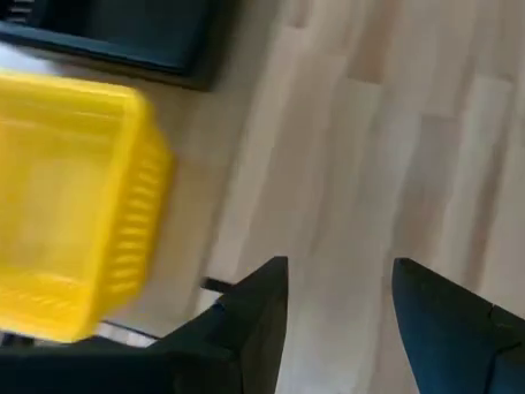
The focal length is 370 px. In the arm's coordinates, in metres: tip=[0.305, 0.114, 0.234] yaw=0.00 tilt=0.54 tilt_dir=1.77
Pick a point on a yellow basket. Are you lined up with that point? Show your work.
Yellow basket: at (55, 156)
Where the gripper would land: (357, 277)
Error right in the picture: about -0.186 m
Error up in the picture: about 0.076 m
Picture right, in the arm's axes = (cos(yaw), sin(yaw)) = (cos(0.00), sin(0.00)) = (1.000, 0.000)
Picture up, in the arm's axes = (-sin(yaw), cos(yaw)) = (0.000, 1.000)
Move = error right * picture right + error up * picture up = -0.186 * (1.000, 0.000) + 0.076 * (0.000, 1.000) = (-0.186, 0.076) m
Goal = tip + move = (0.305, 0.114) + (-0.186, 0.076) = (0.119, 0.190) m
Distance to move = sqrt((-0.186)^2 + 0.076^2) = 0.201 m
Lined up (within 0.02 m)? 0.201 >= 0.02, so no
